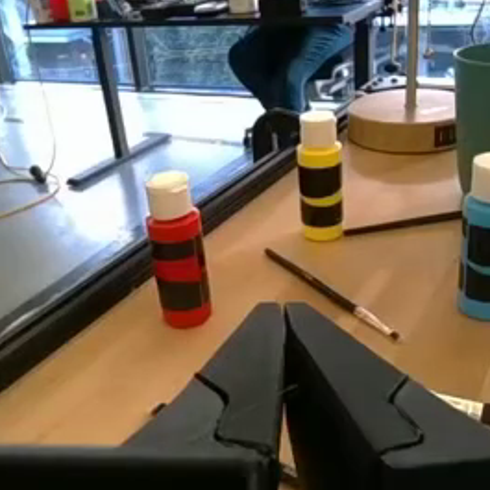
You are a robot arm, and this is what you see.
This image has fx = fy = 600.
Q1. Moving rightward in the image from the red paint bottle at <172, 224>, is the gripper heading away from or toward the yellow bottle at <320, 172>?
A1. toward

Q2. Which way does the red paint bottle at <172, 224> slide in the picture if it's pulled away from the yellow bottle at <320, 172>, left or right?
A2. left

